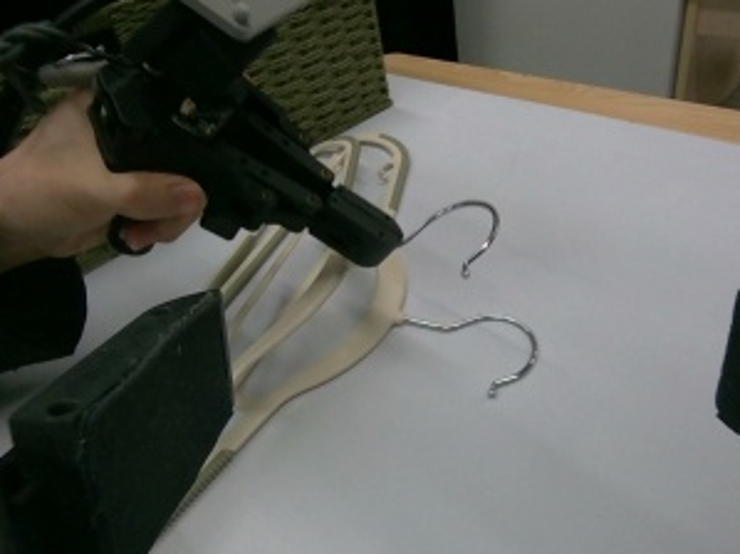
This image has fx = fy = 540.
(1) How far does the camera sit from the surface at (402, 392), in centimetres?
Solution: Roughly 27 centimetres
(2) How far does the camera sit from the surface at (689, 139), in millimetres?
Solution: Roughly 380 millimetres
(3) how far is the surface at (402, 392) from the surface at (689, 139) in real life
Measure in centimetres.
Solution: Roughly 30 centimetres
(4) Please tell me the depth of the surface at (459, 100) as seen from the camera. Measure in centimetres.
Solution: Roughly 52 centimetres
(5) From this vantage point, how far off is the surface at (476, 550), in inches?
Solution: Roughly 8 inches
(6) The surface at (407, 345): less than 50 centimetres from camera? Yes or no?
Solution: Yes
